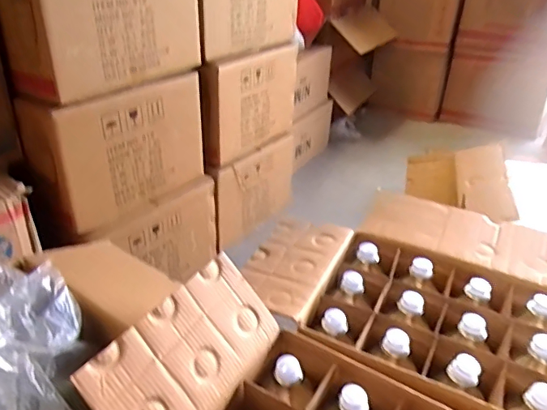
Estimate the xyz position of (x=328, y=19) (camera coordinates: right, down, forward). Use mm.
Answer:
(248, -853, 2216)

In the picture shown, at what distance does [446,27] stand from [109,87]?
210.2 centimetres

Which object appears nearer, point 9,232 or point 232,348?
point 232,348

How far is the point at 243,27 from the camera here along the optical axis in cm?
136.1

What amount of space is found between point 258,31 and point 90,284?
0.873 meters

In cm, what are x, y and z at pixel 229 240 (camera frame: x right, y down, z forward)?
(-14.9, 11.9, 156.9)

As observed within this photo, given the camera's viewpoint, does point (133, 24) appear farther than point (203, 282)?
Yes

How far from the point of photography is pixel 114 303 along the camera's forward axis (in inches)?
45.67

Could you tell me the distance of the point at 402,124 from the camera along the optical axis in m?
2.809

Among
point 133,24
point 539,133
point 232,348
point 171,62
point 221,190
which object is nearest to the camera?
point 232,348

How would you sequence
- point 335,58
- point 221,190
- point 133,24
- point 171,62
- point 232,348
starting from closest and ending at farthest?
point 232,348, point 133,24, point 171,62, point 221,190, point 335,58

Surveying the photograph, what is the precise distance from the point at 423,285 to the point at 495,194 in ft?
2.612

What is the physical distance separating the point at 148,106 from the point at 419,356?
0.821 metres

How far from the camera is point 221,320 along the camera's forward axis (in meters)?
0.797

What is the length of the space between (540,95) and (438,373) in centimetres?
209.8

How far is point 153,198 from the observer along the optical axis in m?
1.249

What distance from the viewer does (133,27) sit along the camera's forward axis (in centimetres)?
104.2

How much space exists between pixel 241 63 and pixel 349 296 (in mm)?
761

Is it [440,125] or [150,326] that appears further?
[440,125]

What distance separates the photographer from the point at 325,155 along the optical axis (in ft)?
7.785

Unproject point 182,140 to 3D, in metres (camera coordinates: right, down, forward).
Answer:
(-0.249, -0.175, 1.270)

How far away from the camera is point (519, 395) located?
2.710 feet

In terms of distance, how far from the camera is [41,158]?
96.9 centimetres
